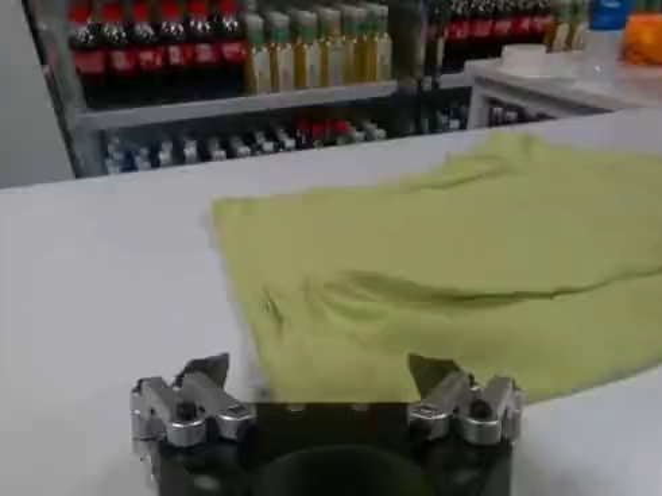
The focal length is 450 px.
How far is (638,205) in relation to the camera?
0.439 metres

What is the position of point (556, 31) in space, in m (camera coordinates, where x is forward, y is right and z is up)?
(1.473, 0.708, 0.684)

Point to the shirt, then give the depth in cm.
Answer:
(492,255), 36.2 cm

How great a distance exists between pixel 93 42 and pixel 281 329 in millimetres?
1102

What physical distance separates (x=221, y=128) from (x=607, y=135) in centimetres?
111.5

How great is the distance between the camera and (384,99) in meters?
1.443

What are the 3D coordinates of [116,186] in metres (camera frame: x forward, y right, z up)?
(0.506, -0.254, 0.073)

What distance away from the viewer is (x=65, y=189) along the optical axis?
1.643 ft

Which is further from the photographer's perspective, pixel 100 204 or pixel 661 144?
pixel 661 144

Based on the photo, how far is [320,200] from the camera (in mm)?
460

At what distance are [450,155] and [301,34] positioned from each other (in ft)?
2.809

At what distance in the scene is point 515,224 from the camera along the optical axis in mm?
409

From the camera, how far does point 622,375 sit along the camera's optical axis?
0.257 meters

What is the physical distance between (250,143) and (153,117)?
31.5 cm

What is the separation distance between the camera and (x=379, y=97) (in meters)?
1.466

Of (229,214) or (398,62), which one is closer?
(229,214)

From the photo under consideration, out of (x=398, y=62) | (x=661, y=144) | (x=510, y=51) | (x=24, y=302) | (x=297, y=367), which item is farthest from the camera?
(x=398, y=62)

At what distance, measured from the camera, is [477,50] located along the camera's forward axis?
4.702ft
